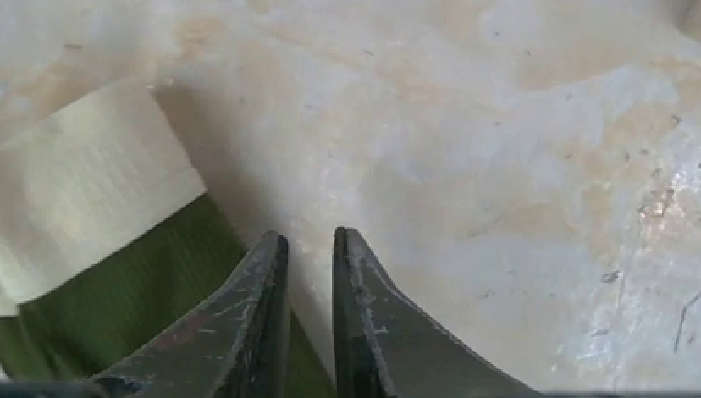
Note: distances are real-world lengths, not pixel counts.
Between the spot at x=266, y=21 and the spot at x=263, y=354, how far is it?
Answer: The straight-line distance between the spot at x=263, y=354 and the spot at x=266, y=21 is 0.132 m.
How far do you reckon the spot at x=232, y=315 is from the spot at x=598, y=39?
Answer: The actual distance between the spot at x=232, y=315 and the spot at x=598, y=39 is close to 0.134 m.
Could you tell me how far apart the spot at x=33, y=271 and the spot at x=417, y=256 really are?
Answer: The straight-line distance between the spot at x=33, y=271 and the spot at x=417, y=256 is 0.100 m.
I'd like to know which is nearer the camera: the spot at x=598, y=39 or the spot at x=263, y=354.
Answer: Between the spot at x=598, y=39 and the spot at x=263, y=354, the one more in the foreground is the spot at x=263, y=354.
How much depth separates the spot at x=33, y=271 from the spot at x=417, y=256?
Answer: The depth of the spot at x=417, y=256 exceeds that of the spot at x=33, y=271 by 0.035 m.
